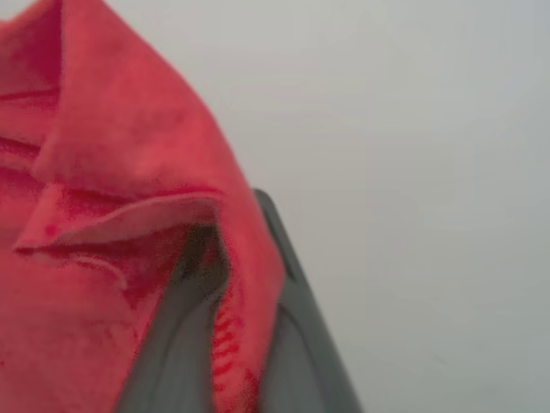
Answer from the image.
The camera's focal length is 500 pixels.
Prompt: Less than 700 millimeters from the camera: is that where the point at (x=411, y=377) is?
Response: yes

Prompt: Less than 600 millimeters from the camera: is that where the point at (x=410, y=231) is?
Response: yes

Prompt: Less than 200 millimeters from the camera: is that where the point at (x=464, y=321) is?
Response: no

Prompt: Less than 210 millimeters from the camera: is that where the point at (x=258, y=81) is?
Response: no

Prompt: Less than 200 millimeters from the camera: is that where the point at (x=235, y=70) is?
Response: no

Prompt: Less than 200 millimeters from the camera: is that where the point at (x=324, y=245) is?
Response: no

